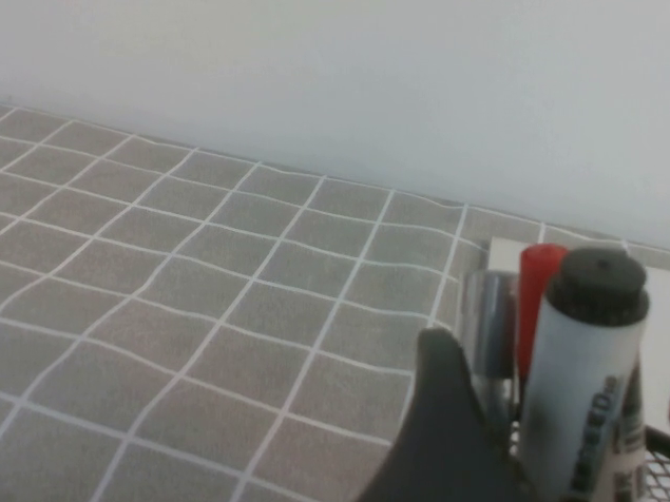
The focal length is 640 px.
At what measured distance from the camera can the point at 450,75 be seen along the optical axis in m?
0.39

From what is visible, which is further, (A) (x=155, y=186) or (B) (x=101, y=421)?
(A) (x=155, y=186)

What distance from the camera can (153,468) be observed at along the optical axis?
240mm

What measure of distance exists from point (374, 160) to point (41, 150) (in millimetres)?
227

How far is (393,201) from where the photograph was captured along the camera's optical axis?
42.4 cm

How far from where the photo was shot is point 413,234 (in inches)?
15.50

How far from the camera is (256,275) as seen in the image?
0.34 m

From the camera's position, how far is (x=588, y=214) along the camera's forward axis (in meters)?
0.41

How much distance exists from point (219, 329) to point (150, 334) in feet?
0.11

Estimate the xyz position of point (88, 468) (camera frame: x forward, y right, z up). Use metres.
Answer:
(0.237, -0.092, -0.081)

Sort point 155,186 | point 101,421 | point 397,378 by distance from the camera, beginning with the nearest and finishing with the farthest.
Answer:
point 101,421 < point 397,378 < point 155,186

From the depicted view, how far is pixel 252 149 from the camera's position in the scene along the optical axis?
1.515 ft

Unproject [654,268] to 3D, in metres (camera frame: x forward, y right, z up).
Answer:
(0.382, 0.188, -0.010)

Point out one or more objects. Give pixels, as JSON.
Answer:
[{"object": "white marker", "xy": [584, 367]}]

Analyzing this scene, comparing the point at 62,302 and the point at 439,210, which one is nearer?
the point at 62,302

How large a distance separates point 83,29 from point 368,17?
0.20 meters

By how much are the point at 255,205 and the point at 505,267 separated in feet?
0.52

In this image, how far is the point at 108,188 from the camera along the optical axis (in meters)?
0.41
